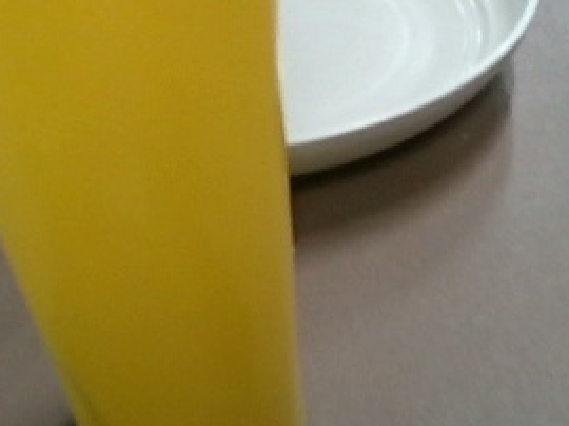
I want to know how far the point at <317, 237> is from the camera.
roughly 209 millimeters
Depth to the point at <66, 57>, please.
roughly 82 millimeters
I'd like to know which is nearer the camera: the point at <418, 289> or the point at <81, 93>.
the point at <81, 93>
